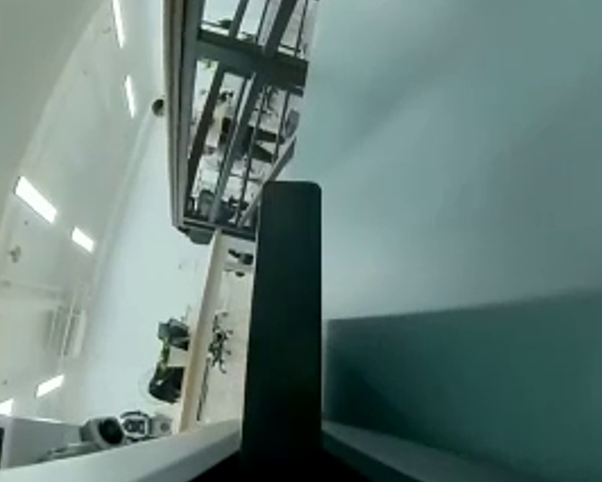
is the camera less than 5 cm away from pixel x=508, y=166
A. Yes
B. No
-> B
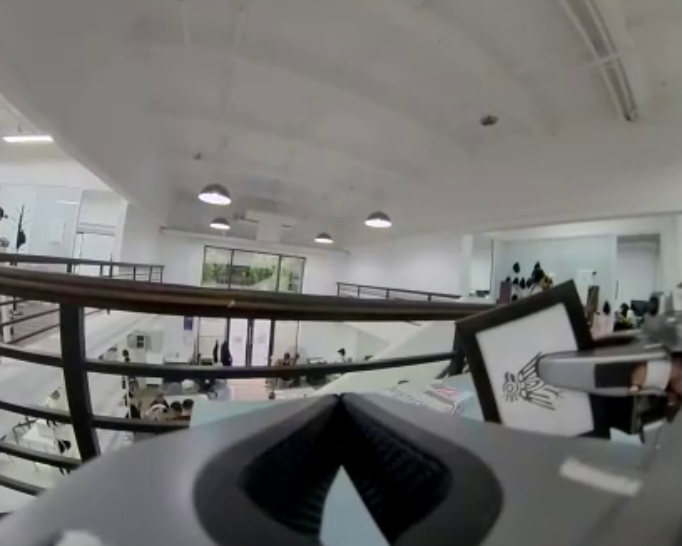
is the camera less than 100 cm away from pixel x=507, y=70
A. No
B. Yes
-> A
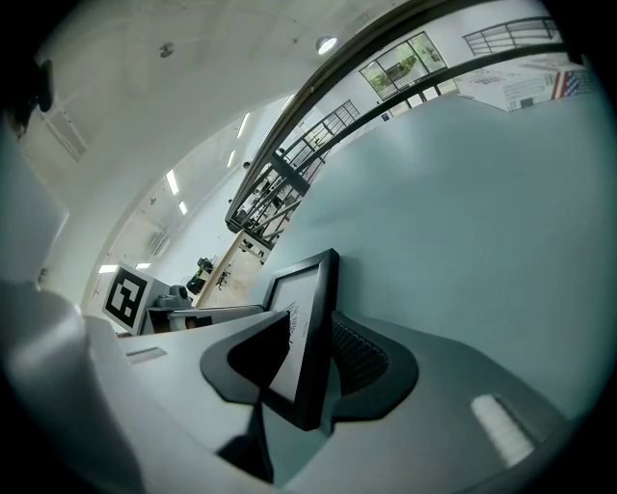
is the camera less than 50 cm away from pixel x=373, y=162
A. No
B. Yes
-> B
